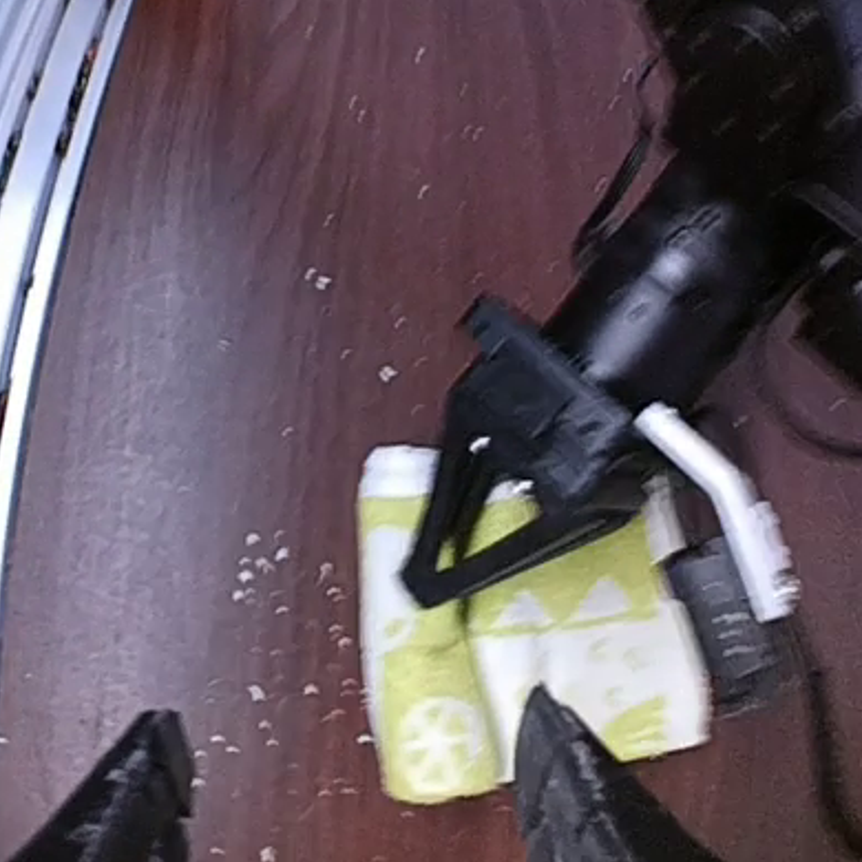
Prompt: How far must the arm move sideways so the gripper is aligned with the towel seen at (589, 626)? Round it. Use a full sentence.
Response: The left-right offset of the towel seen at (589, 626) with respect to the end effector is 9 cm to the right.

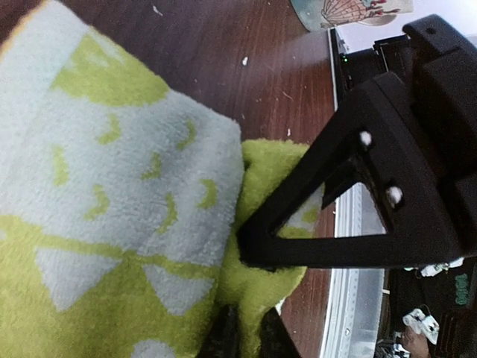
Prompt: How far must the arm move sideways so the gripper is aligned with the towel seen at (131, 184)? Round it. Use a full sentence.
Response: The left-right offset of the towel seen at (131, 184) with respect to the end effector is 3 cm to the left.

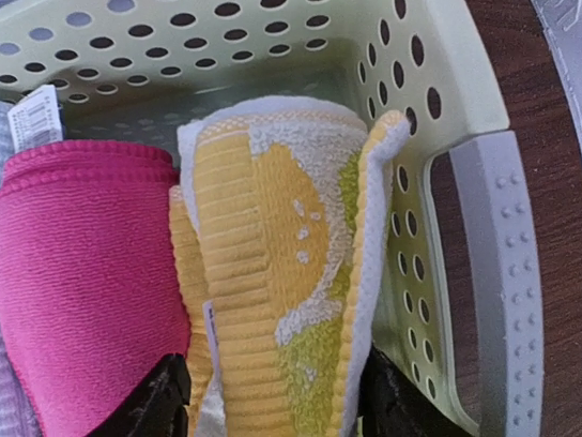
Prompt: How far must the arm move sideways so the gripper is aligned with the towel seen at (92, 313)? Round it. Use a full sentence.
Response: The left-right offset of the towel seen at (92, 313) with respect to the end effector is 5 cm to the left.

